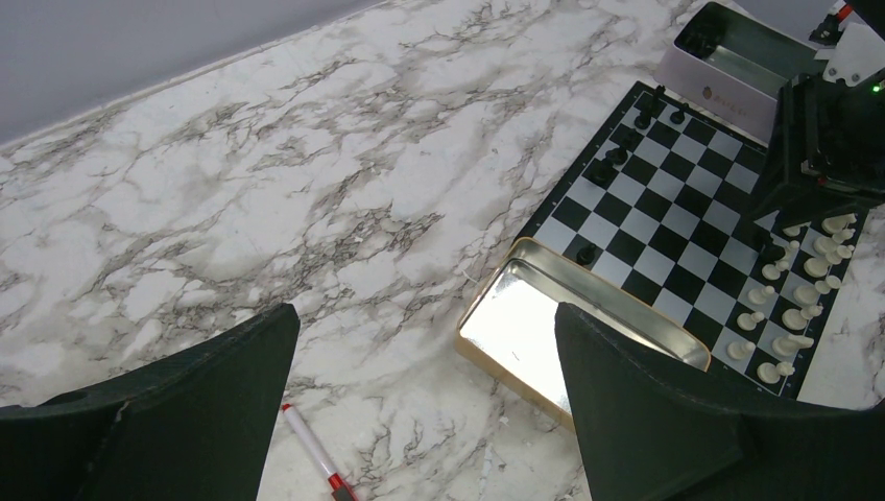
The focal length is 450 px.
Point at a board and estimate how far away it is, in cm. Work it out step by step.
Location: (665, 227)
Edges: (582, 152), (825, 320)
Size in pixels = √((825 − 582)² + (320 − 152)²) = 295 px
Actual size ≈ 28.4 cm
Distance from the camera = focal length × actual size / size in pixels = 450 × 28.4 / 295 = 43.3 cm
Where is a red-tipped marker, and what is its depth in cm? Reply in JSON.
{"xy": [303, 433], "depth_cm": 37.6}
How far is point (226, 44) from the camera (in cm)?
56.2
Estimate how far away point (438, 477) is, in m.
0.370
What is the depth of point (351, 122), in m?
0.527
